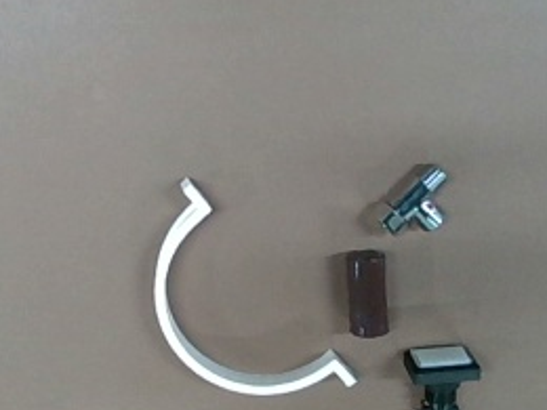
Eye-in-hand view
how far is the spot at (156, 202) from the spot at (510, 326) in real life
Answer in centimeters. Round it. It comes to 29 cm.
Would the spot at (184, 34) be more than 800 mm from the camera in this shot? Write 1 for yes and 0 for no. 0
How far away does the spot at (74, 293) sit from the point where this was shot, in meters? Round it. Depth: 0.62 m.
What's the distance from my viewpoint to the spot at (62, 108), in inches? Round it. It's 23 in away.
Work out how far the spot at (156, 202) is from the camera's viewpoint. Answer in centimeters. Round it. The spot at (156, 202) sits about 61 cm away.
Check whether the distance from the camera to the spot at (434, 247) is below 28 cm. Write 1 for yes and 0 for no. 0
